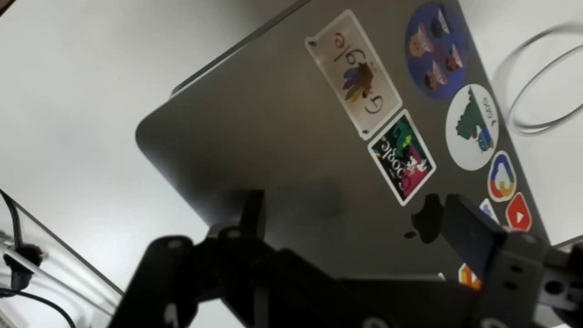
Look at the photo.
What's the depth to point (277, 185)? Measure in m. Reply in plain English. The z-distance from the camera to point (277, 185) is 0.162 metres.
The screen at (273, 127) or point (2, 238): which one is farther away from the camera? Reply in plain English. Of the screen at (273, 127) and point (2, 238), the more remote from the camera is point (2, 238).
How far apart, point to point, are the screen at (273, 127) and point (533, 110)? Measure in m. Reply in plain English. The direct distance between the screen at (273, 127) and point (533, 110) works out to 0.223 metres.
